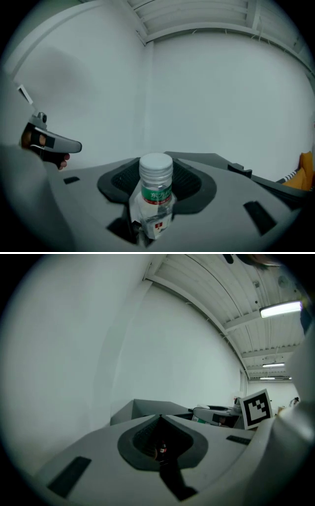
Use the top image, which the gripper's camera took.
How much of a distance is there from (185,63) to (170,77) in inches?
9.57

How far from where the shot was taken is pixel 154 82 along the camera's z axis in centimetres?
75.7

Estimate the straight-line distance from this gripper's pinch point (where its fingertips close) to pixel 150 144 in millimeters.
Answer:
576

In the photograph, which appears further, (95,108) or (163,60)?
(163,60)

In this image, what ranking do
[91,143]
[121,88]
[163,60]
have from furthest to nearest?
[163,60], [121,88], [91,143]

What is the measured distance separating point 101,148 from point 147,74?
84.1cm

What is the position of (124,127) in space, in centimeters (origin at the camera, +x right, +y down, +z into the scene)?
(-29.0, 3.5, 62.2)

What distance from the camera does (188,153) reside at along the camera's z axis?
519 mm

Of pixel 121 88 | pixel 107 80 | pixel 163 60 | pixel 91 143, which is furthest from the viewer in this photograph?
pixel 163 60

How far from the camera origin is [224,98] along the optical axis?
1.504 feet

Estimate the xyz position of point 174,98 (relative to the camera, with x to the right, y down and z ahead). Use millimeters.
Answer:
(150, -229, 638)

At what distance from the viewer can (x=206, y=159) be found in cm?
31.7

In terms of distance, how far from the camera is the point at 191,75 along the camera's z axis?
600 mm

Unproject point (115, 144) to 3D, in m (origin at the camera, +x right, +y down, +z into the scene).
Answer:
(-0.328, 0.164, 0.536)

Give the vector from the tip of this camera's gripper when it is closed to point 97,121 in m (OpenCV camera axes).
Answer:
(-0.386, -0.066, 0.313)

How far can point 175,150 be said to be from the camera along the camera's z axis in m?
0.567

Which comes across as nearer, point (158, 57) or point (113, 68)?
point (113, 68)

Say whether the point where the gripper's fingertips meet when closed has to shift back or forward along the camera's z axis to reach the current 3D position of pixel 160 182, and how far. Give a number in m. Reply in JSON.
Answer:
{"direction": "back", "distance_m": 0.036}

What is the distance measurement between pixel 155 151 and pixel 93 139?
0.486 metres

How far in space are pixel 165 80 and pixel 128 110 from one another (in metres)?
0.487

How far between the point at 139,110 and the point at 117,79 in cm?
34.3

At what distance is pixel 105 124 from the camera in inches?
18.47

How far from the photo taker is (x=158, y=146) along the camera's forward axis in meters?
0.632

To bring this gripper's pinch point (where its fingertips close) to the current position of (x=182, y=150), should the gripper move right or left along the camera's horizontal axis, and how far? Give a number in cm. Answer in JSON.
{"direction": "right", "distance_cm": 20.6}

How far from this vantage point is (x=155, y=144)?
0.646 m

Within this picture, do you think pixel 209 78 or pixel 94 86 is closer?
pixel 94 86

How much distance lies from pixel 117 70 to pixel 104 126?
50.1 centimetres
